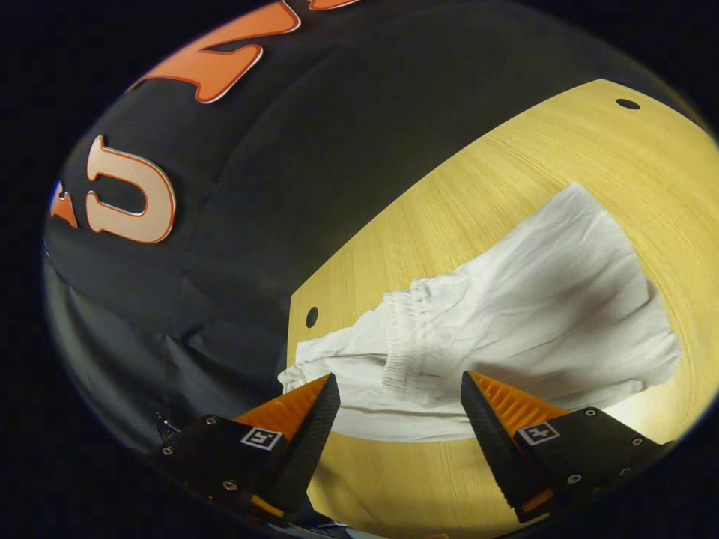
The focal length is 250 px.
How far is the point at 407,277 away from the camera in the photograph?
340 mm

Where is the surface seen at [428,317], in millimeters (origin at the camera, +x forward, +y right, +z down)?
(217, 65, 51)

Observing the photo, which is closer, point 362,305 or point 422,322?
point 422,322

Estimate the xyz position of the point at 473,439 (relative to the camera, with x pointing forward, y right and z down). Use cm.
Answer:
(15.8, 10.4, 19.0)

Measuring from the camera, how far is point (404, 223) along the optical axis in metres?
0.405

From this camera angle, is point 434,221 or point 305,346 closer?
point 434,221

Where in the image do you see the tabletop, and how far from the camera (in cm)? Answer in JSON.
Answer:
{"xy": [312, 317], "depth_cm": 52.5}

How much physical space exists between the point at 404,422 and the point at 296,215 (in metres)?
0.404

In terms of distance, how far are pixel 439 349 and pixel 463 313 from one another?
0.145 ft

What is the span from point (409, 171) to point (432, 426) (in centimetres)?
43.3

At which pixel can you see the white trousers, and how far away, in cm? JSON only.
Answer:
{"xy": [511, 323], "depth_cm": 14.1}

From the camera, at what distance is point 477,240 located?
26.8 cm

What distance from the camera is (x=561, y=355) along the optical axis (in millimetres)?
101

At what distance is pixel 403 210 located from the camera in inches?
16.76

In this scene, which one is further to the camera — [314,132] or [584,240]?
[314,132]

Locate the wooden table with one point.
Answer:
(662,172)

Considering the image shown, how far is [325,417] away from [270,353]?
2.212 feet

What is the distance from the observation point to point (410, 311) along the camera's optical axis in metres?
0.224

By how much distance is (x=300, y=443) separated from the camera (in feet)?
0.235

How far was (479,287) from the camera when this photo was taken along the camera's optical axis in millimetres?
209
